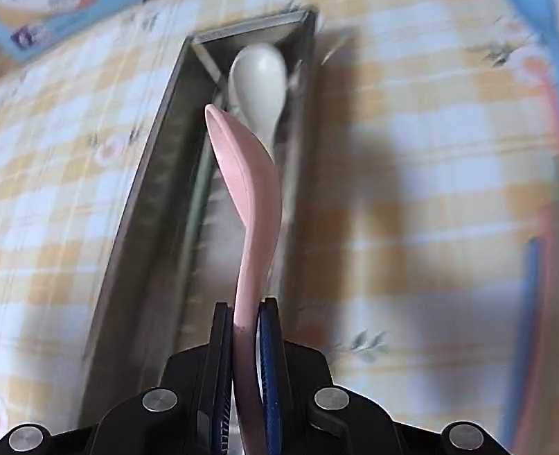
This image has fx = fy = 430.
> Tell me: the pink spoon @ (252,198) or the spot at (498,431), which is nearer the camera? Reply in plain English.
The pink spoon @ (252,198) is nearer the lens.
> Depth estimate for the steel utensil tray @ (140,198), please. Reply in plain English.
Somewhere near 22.3 centimeters.
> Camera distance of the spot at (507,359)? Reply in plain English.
16.1 centimeters from the camera.
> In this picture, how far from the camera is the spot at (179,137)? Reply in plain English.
Estimated at 25.7 centimeters.
